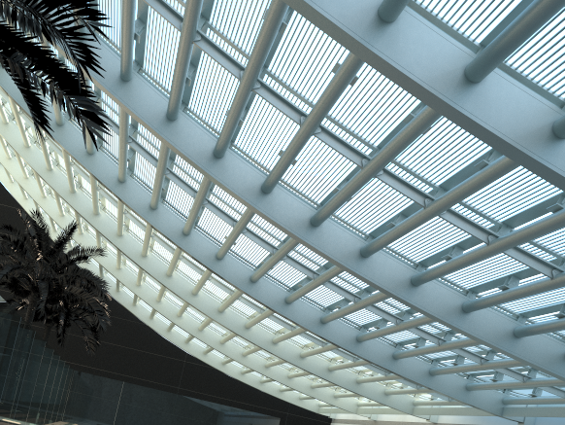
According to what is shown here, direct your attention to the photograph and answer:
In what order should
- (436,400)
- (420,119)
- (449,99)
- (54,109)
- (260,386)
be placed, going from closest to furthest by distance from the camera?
(449,99) < (420,119) < (54,109) < (436,400) < (260,386)

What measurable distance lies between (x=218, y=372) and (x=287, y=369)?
6762 mm

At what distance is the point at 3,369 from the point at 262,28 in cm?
798

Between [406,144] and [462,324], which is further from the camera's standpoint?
[462,324]

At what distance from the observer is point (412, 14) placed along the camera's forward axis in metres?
8.17

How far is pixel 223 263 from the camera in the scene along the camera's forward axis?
64.6 feet

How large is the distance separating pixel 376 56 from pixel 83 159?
41.8ft

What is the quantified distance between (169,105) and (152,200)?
5906mm

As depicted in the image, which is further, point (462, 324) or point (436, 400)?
point (436, 400)

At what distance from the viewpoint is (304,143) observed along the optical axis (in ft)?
37.5

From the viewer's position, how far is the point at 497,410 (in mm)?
20192

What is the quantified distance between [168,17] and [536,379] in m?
10.5

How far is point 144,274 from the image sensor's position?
98.2 feet

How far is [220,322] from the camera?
1003 inches

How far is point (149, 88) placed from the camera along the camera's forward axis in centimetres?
1392

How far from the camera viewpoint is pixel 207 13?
434 inches

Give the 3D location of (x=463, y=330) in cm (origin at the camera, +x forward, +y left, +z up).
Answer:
(1404, -296, -193)

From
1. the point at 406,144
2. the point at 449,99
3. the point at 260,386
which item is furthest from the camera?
the point at 260,386

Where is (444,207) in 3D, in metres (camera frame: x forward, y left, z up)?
(10.76, -1.97, 0.03)

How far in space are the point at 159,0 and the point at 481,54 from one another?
15.8ft

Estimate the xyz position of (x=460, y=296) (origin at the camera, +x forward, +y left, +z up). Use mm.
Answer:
(14160, -2915, -1387)

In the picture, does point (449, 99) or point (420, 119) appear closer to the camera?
point (449, 99)

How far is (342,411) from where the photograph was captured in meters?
33.8
